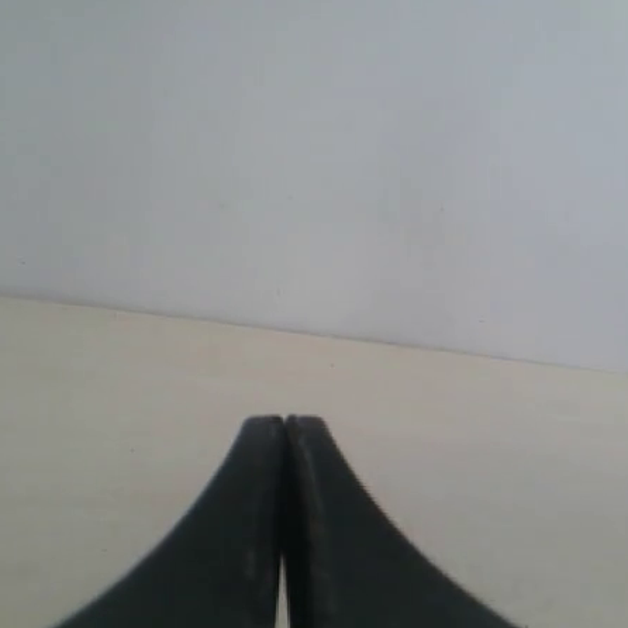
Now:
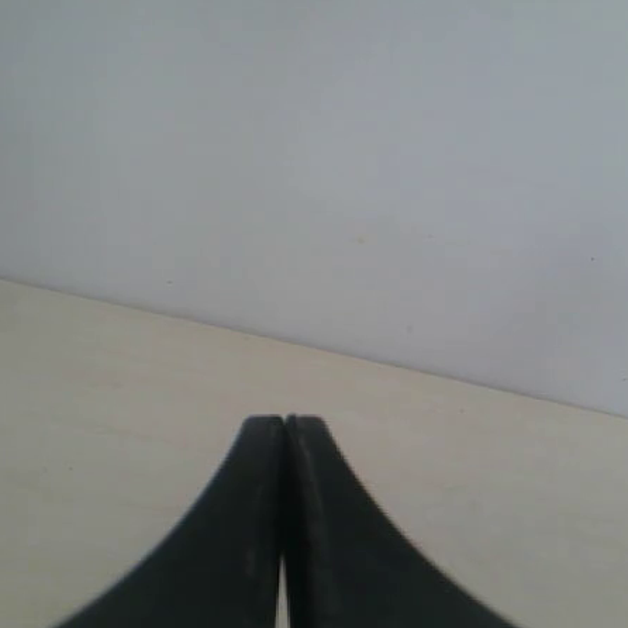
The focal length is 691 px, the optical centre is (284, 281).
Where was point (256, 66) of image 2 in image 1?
[90, 27]
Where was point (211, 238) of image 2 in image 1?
[61, 212]
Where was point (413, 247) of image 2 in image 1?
[271, 207]
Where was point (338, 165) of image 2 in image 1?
[188, 128]
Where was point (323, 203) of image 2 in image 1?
[176, 169]
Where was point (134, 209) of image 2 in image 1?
out of view
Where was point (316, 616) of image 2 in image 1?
on the gripper
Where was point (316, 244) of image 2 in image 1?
[173, 211]
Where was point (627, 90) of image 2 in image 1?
[458, 43]
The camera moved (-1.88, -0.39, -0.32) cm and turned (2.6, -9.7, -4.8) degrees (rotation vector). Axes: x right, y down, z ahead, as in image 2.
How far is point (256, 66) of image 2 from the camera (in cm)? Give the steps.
In image 1: (90, 27)
Lens distortion: small
Without the rotation = (90, 27) rotated by (-2.6, 9.7, 4.8) degrees = (233, 59)
Shift in x = 233 - 256 = -23 px
Pixels from centre = 233 - 284 = -51 px
Depth = (focal length * move right - pixels from centre * move ahead) / shift = (691 * (-1.88) - (-51) * (-0.32)) / (-23) = (-1299.08 - 16.32) / (-23) = -1315.4 / (-23) = 57.2 cm
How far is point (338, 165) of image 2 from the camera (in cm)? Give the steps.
In image 1: (188, 128)
Lens distortion: small
Without the rotation = (188, 128) rotated by (-2.6, 9.7, 4.8) degrees = (317, 159)
Shift in x = 317 - 338 = -21 px
Pixels from centre = 317 - 284 = 33 px
Depth = (focal length * move right - pixels from centre * move ahead) / shift = (691 * (-1.88) - 33 * (-0.32)) / (-21) = (-1299.08 - (-10.56)) / (-21) = -1288.52 / (-21) = 61.4 cm
